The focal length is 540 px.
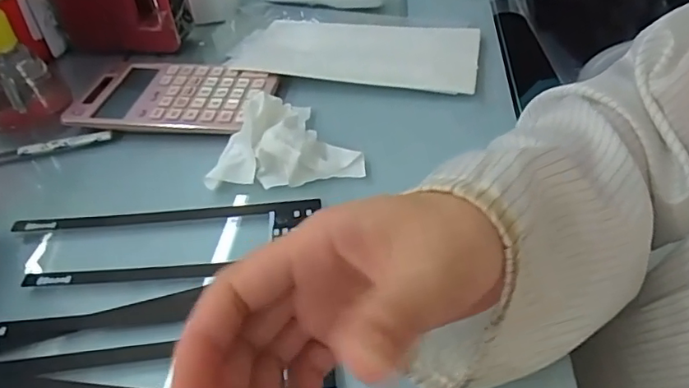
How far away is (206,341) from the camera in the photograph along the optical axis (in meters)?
0.19

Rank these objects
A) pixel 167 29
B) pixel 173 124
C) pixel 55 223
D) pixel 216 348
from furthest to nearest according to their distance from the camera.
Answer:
pixel 167 29 > pixel 173 124 > pixel 55 223 > pixel 216 348

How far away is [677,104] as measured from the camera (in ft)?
1.03

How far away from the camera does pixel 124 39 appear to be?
1.922ft

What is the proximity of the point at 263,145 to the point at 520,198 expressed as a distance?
0.795ft

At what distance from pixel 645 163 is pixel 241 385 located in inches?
10.27

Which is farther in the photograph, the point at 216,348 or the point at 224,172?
the point at 224,172

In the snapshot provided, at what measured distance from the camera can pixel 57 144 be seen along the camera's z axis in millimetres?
466

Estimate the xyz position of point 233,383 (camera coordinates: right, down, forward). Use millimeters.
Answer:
(-39, 67, 191)

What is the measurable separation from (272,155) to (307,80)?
132mm

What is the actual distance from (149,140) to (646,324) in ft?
1.31

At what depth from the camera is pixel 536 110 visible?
39.1 centimetres

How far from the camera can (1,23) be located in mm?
464

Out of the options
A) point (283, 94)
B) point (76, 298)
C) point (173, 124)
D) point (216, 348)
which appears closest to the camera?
point (216, 348)

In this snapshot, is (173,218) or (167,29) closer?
(173,218)

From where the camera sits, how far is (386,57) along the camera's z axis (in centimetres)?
53.2

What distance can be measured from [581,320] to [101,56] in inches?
22.44

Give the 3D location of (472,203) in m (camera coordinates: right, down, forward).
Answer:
(0.047, 0.003, 0.201)

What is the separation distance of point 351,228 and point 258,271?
37 millimetres

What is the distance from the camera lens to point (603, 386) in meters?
0.34

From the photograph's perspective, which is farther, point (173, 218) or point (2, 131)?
point (2, 131)

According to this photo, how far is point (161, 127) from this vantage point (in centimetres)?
46.5

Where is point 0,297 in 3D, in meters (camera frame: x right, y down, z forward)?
(-0.217, 0.065, 0.343)
